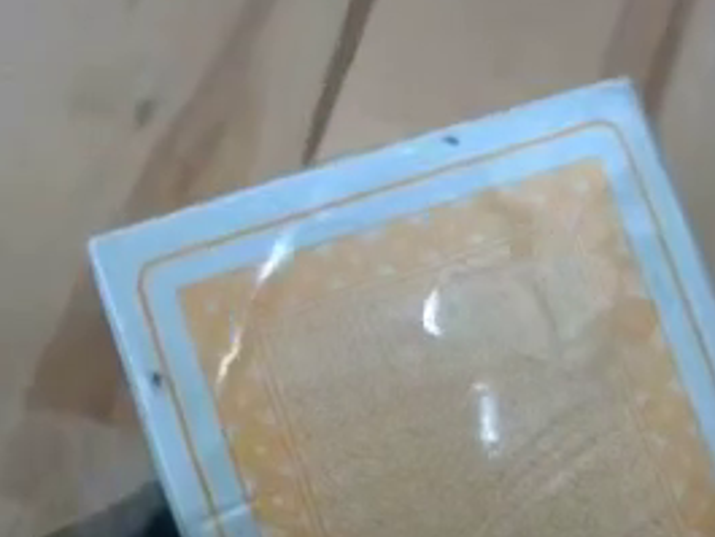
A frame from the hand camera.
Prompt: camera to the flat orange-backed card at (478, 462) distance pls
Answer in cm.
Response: The depth is 9.0 cm.

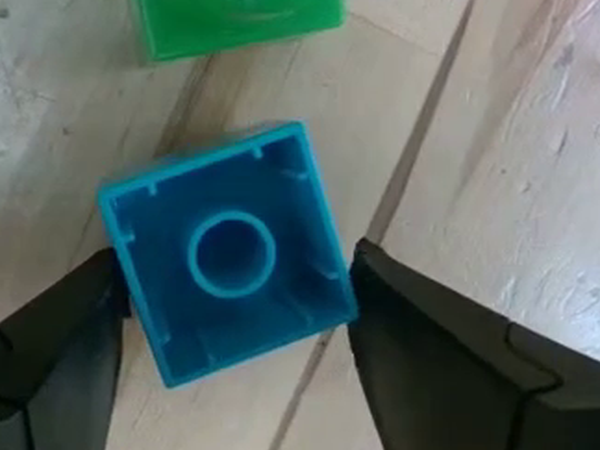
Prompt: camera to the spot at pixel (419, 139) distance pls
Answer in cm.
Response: The depth is 12.6 cm.

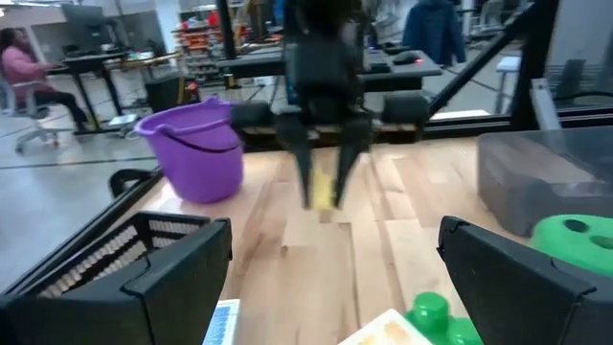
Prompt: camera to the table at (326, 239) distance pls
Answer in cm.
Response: The depth is 38.8 cm.

